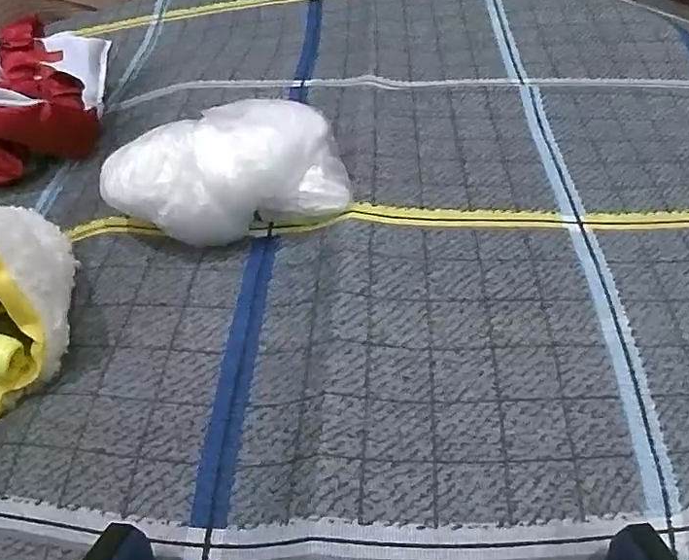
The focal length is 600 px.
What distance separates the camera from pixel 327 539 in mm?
115

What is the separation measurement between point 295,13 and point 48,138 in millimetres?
169

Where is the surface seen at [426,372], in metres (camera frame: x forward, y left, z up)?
(0.146, -0.020, -0.023)

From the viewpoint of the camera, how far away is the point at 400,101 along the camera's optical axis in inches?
10.06

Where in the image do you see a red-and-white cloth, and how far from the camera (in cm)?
(34, 102), 21.6 cm

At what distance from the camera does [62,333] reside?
14.3cm

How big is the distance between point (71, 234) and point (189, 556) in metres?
0.13

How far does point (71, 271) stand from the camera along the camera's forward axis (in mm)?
165

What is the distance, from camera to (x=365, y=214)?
0.20m

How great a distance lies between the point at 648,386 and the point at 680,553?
4.6cm

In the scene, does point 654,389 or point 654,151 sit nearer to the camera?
point 654,389

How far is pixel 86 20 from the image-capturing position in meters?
0.37

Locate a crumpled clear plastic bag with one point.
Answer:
(228, 170)

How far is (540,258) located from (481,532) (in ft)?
0.30

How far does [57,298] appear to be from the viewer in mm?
145

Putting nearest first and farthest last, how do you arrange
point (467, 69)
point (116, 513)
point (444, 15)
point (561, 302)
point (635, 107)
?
point (116, 513) → point (561, 302) → point (635, 107) → point (467, 69) → point (444, 15)

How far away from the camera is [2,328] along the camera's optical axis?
0.14m

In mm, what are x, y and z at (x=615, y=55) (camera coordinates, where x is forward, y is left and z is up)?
(270, -135, 119)

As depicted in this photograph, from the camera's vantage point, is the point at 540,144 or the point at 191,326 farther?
the point at 540,144
